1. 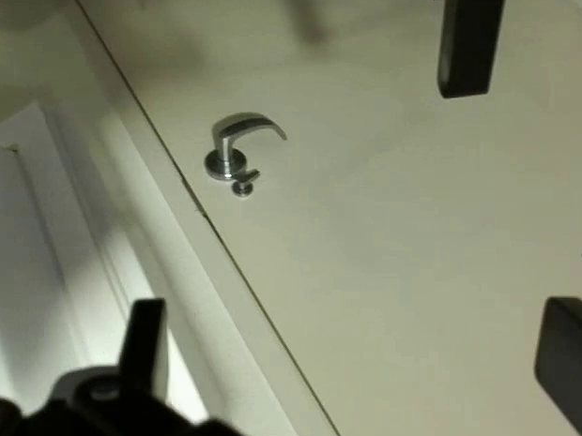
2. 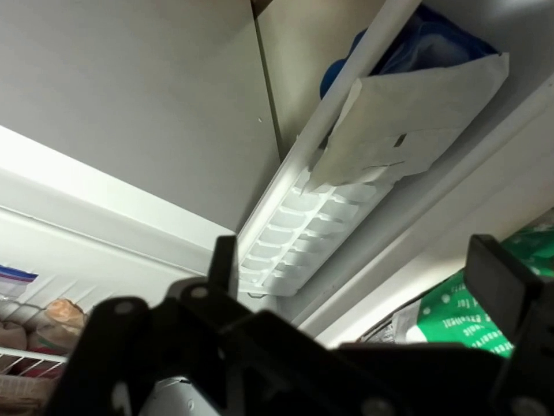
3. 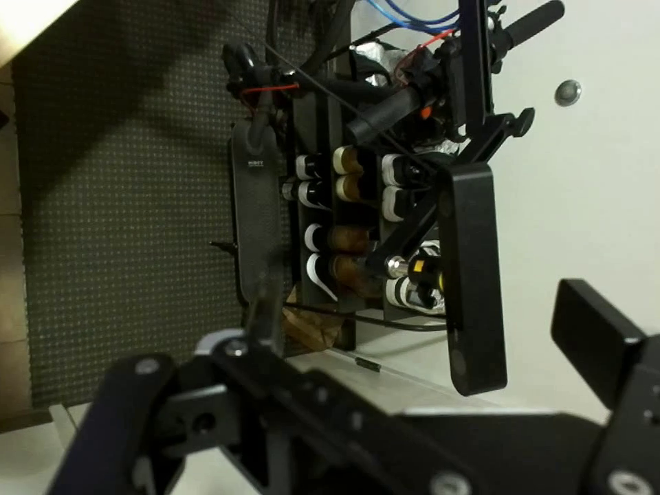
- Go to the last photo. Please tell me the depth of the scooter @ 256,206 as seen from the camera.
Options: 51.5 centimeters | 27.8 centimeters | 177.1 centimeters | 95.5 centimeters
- 177.1 centimeters
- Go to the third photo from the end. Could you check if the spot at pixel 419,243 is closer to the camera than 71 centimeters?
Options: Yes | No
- No
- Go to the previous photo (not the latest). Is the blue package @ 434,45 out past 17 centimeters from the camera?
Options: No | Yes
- Yes
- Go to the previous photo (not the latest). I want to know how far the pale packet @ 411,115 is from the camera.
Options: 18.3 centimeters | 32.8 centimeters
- 32.8 centimeters
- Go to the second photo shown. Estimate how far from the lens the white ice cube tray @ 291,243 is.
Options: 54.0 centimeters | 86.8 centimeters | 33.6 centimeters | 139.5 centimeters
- 54.0 centimeters
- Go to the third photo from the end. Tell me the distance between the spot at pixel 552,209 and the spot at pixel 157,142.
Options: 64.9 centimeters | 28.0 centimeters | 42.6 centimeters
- 64.9 centimeters
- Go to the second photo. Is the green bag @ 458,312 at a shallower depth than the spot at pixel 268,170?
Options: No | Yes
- Yes
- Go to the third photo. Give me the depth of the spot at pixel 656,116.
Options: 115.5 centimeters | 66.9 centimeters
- 115.5 centimeters
